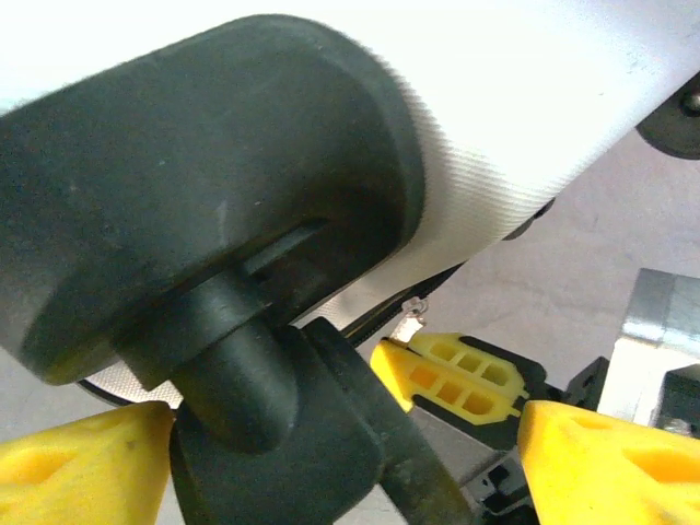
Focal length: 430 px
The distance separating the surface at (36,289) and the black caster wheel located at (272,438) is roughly 4.1 cm.
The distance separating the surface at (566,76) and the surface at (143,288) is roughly 8.7 cm.
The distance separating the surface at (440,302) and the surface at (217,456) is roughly 27.8 cm.
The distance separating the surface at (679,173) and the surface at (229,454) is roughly 59.2 cm.
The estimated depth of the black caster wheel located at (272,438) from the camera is 7.0 cm.
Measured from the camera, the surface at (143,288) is 5.9 cm away.
